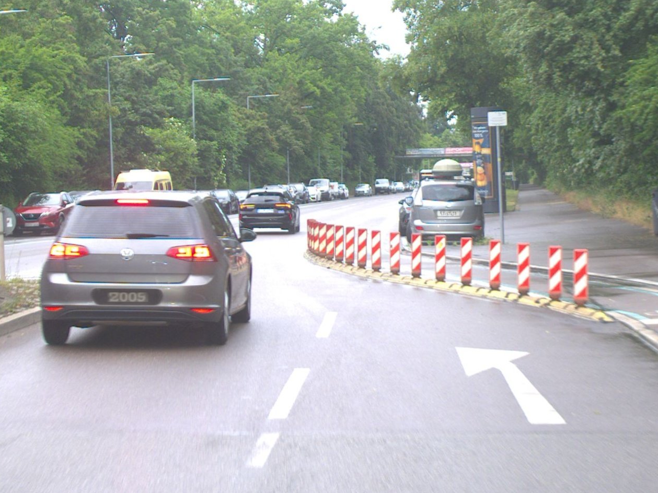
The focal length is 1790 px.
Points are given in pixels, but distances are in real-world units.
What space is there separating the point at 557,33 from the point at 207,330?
2109 cm

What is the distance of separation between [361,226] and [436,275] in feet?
13.6

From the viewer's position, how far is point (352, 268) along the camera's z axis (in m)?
30.4

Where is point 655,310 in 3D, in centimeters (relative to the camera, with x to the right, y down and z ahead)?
(381, 74, 2093)

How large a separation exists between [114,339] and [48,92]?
6432cm

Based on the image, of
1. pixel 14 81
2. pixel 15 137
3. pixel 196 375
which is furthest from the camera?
pixel 14 81

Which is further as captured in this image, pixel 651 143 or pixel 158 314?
pixel 651 143

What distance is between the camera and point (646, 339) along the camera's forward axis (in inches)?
684

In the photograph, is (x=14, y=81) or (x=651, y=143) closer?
(x=651, y=143)

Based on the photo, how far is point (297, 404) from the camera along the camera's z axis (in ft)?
41.8

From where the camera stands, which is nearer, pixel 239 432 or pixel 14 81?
pixel 239 432

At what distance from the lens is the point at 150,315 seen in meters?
15.3

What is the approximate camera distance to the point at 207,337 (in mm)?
15736

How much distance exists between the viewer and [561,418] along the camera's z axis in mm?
11996

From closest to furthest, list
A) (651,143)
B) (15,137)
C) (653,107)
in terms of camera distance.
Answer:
(653,107), (651,143), (15,137)

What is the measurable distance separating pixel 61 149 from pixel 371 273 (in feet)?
149

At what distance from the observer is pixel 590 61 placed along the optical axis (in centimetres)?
3498

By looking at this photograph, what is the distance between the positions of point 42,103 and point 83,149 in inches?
254

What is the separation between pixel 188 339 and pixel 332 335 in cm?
284

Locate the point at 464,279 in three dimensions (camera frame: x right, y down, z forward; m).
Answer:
(2.10, 0.51, 27.61)

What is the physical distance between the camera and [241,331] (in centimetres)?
1851

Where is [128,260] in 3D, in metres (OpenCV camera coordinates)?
(-1.72, 0.12, 15.36)

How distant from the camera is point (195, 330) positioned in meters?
15.5
